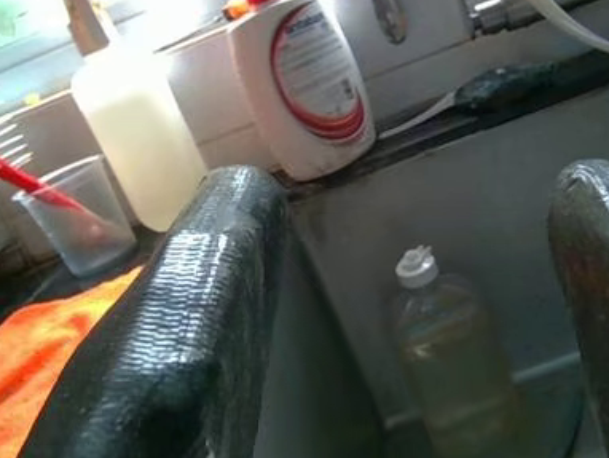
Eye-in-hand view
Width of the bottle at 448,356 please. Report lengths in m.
About 0.071 meters.
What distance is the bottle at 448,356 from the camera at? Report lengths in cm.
Its depth is about 45.9 centimeters.
